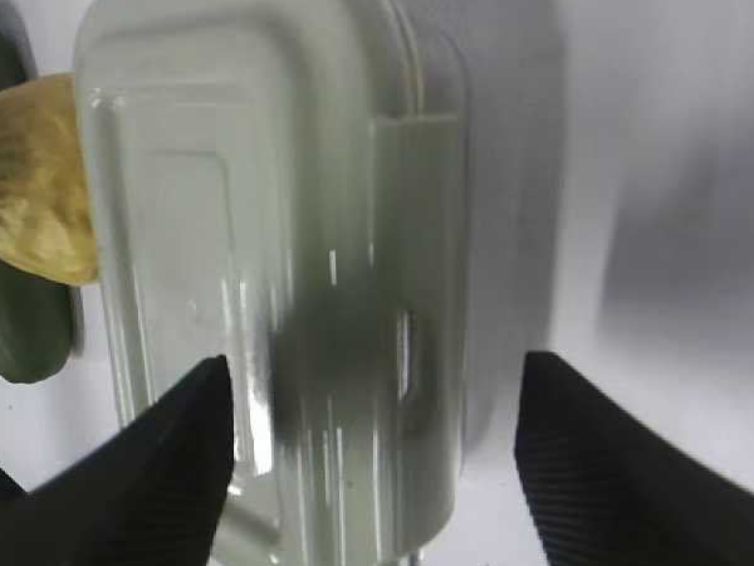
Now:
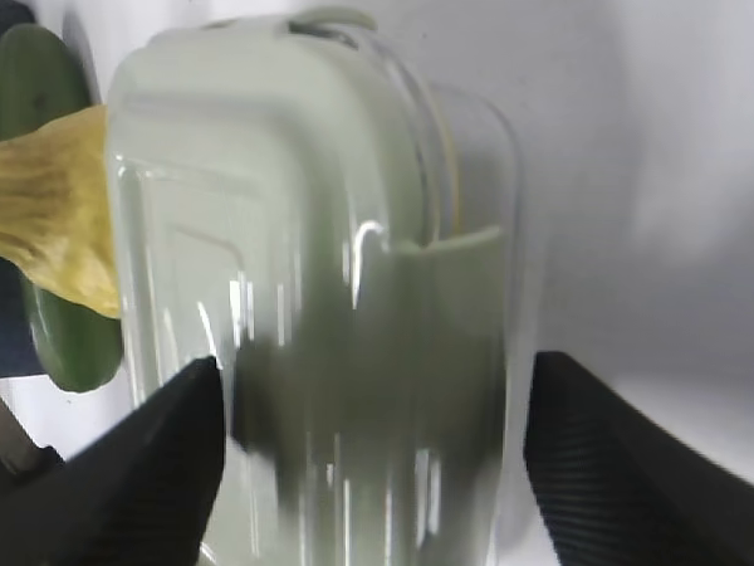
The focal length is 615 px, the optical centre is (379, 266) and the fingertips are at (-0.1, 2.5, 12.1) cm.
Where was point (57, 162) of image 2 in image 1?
[13, 126]
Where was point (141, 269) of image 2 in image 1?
[118, 202]
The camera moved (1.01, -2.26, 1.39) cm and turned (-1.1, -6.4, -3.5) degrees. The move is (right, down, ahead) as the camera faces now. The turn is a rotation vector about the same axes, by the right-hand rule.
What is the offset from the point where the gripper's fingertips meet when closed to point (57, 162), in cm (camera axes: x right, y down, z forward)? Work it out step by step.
Same point in image 1: (13, 126)
Lens distortion: small
With the camera's turn undone = (13, 126) rotated by (1.1, 6.4, 3.5) degrees = (108, 103)
Shift in y = 103 - 162 = -59 px
Pixels from centre = 103 - 266 = -163 px
Depth = (focal length × move down - pixels from centre × move ahead) / shift = (615 × (-2.26) - (-163) × 1.39) / (-59) = (-1389.9 - (-226.57)) / (-59) = -1163.33 / (-59) = 19.7 cm
Right of the camera = (x - centre x) × depth / focal length = (57 - 379) × 19.7 / 615 = -10.3 cm
Down from the camera = (y - centre y) × depth / focal length = (162 - 266) × 19.7 / 615 = -3.3 cm
Offset = (right, down, depth) - fingertips = (-10.3, -3.3, 19.7) - (-0.1, 2.5, 12.1) = (-10.2, -5.8, 7.6) cm
If I closed now, would that point be between the fingertips? no
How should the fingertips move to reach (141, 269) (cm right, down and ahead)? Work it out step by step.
Same point in image 1: (118, 202)
Lens distortion: small
With the camera's turn undone = (118, 202) rotated by (1.1, 6.4, 3.5) degrees = (200, 180)
Shift in y = 180 - 269 = -89 px
Pixels from centre = 180 - 266 = -86 px
Depth = (focal length × move down - pixels from centre × move ahead) / shift = (615 × (-2.26) - (-86) × 1.39) / (-89) = (-1389.9 - (-119.54)) / (-89) = -1270.36 / (-89) = 14.3 cm
Right of the camera = (x - centre x) × depth / focal length = (141 - 379) × 14.3 / 615 = -5.5 cm
Down from the camera = (y - centre y) × depth / focal length = (269 - 266) × 14.3 / 615 = 0.1 cm
Offset = (right, down, depth) - fingertips = (-5.5, 0.1, 14.3) - (-0.1, 2.5, 12.1) = (-5.4, -2.4, 2.2) cm
If I closed now, would that point be between the fingertips? no
